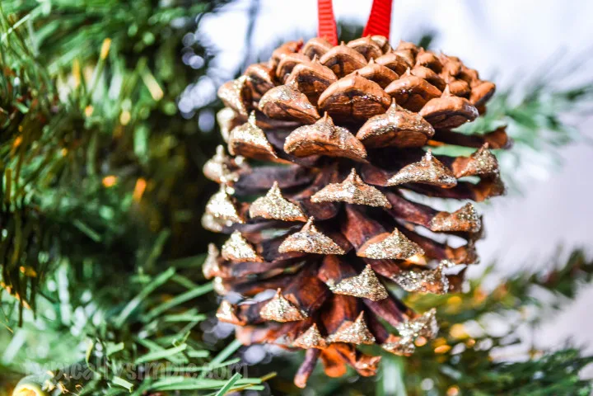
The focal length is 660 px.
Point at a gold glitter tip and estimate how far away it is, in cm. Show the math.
Pixel: (352, 193)
Endpoints: (315, 193), (386, 198)
Size in the image = sqrt((386 - 315)^2 + (198 - 193)^2) = 71 px
Actual size ≈ 1.5 cm
Depth = focal length * actual size / size in the image = 660 * 1.5 / 71 = 13.9 cm
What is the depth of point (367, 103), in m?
0.140
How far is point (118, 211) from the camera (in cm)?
19.5
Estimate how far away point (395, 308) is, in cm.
15.5
